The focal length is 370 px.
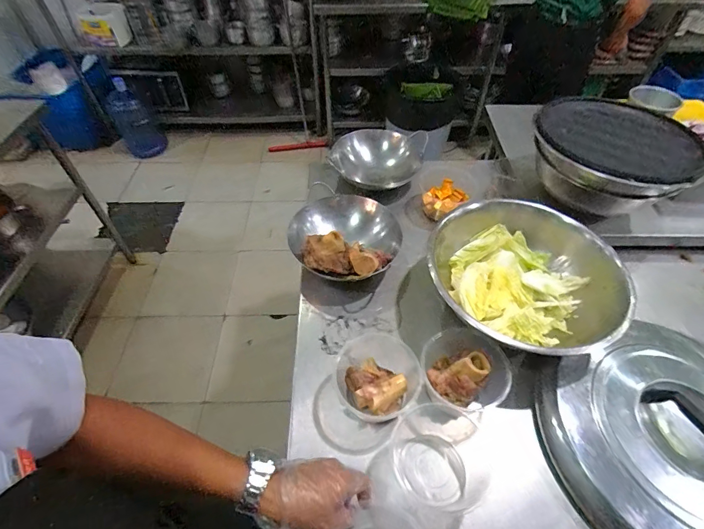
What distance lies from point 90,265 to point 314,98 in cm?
166.8

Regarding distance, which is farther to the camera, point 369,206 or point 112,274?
point 112,274

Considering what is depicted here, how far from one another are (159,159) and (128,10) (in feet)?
2.782

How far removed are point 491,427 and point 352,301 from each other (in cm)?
35.8

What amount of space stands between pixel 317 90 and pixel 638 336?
2.317m

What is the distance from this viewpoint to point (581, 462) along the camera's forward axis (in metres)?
0.565

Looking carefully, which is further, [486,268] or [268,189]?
[268,189]

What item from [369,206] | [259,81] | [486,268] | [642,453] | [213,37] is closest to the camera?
[642,453]

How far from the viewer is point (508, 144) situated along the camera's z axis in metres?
1.287

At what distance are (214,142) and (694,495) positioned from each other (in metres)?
2.795

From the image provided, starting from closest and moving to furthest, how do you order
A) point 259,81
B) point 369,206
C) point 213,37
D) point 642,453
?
1. point 642,453
2. point 369,206
3. point 213,37
4. point 259,81

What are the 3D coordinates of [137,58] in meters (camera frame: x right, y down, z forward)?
(-1.340, -1.284, 2.320)

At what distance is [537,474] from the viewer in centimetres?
59.0

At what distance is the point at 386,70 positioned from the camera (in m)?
2.226

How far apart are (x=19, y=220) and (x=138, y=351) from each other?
26.18 inches

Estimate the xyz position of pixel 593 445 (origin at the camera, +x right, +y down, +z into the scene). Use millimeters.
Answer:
(376, 283, 580)

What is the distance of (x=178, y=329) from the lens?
1.714 metres

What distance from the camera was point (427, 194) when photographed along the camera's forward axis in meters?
0.954

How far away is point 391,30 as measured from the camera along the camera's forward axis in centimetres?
201.1

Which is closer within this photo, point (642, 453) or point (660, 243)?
point (642, 453)

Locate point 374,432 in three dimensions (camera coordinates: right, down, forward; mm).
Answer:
(39, 288, 638)

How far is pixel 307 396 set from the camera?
2.263 feet

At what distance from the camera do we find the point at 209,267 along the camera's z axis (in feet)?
6.461
